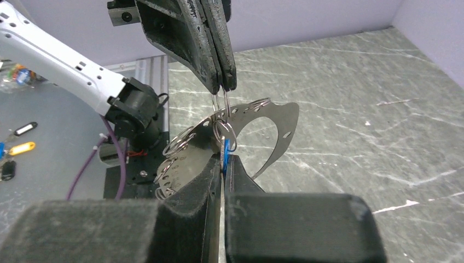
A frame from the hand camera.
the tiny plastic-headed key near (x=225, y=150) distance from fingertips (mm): 11
